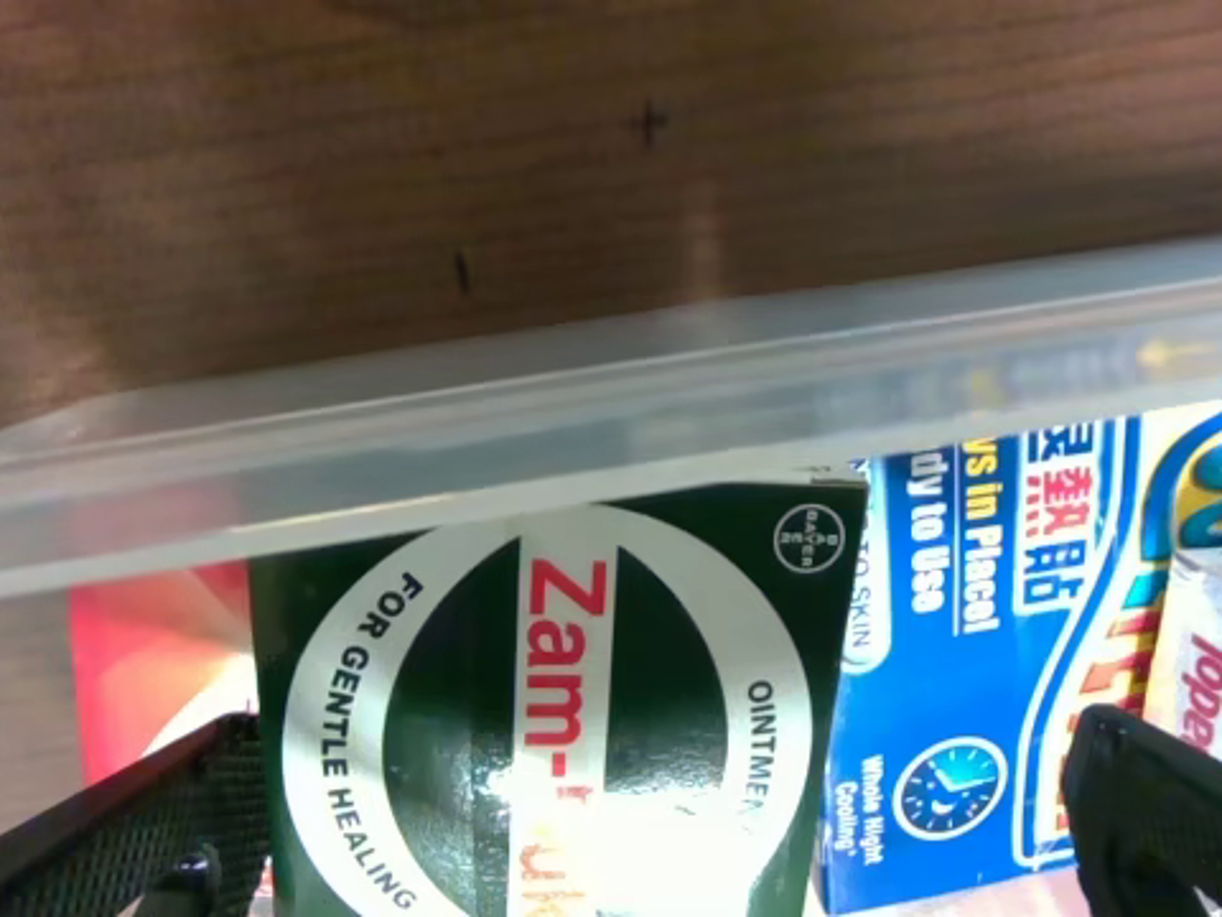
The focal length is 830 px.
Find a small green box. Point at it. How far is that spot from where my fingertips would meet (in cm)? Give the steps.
Where the fingertips would meet: pixel (644, 753), depth ≈ 9.5 cm
Small green box: pixel (553, 673), depth ≈ 8.5 cm
Forward = object depth - fingertip depth = 8.5 - 9.5 = -1.0 cm
Right of the fingertips ≈ -0.9 cm
Down from the fingertips ≈ -1.2 cm
Total distance = sqrt(forward^2 + right^2 + down^2) = sqrt((-1.0)^2 + (-0.9)^2 + (-1.2)^2) = 1.8 cm
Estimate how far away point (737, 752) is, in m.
0.089
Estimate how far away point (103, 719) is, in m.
0.108
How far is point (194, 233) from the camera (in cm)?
12.8
